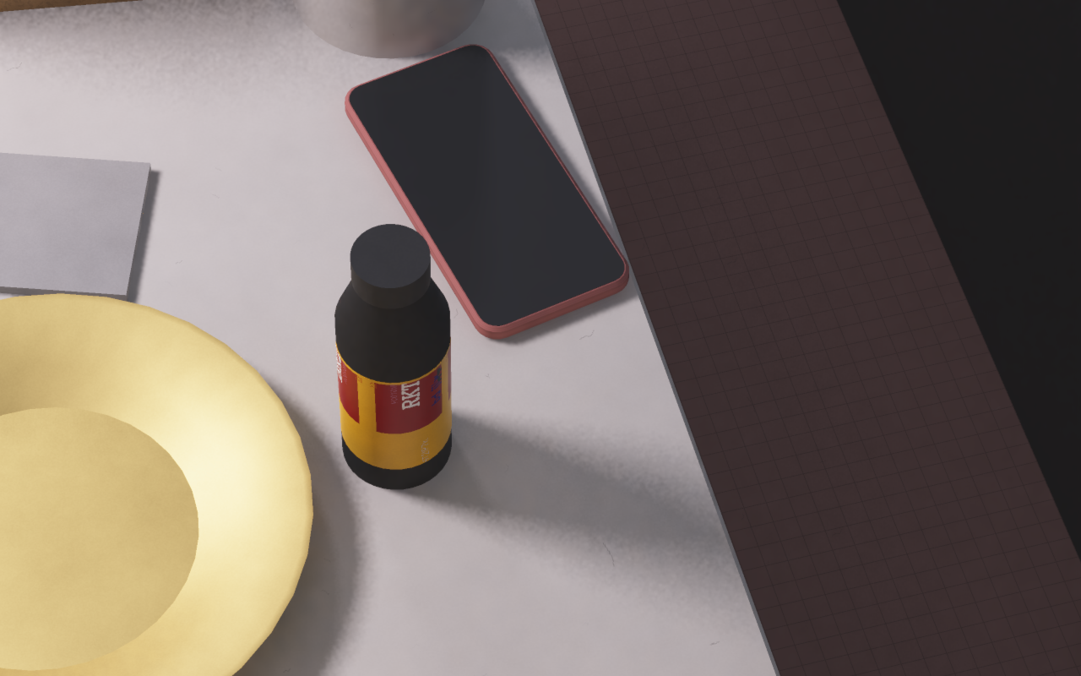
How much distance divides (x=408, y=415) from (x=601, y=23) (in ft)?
3.369

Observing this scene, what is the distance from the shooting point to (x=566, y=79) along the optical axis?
2224mm

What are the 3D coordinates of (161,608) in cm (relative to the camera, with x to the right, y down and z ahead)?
(-14.7, 10.5, 126.5)

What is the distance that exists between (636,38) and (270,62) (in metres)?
0.839

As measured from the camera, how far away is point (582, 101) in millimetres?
2213

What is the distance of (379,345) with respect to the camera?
122.8cm

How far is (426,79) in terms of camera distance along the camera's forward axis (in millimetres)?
1417

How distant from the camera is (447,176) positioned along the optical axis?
4.548 feet

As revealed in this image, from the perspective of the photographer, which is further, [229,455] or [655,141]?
[655,141]

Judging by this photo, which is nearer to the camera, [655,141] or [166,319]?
[166,319]

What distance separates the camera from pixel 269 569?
1.262 m

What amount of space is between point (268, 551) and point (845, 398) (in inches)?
33.91

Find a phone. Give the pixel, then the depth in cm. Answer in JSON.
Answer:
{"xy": [486, 191], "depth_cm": 138.2}

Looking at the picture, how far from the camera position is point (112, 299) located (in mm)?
1332

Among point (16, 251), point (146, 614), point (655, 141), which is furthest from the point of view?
point (655, 141)

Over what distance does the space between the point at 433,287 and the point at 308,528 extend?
0.367 feet

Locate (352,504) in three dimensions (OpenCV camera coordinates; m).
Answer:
(-0.075, 0.066, 1.299)

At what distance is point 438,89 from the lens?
1.414 meters
